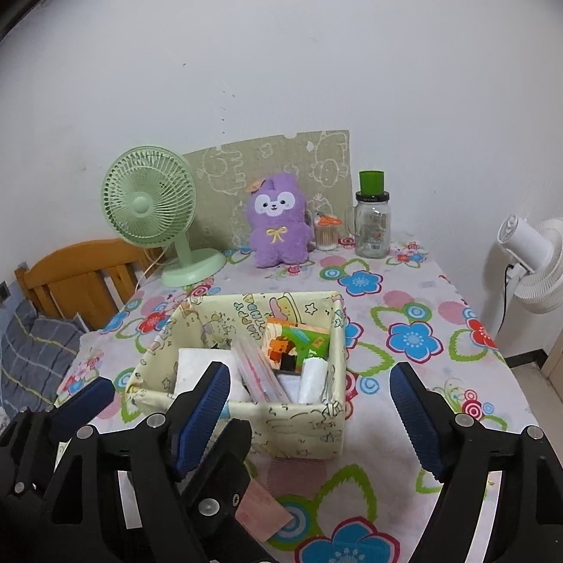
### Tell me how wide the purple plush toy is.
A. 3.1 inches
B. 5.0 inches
B

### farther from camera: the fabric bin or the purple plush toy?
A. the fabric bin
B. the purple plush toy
B

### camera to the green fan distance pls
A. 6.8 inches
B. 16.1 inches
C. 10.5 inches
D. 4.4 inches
B

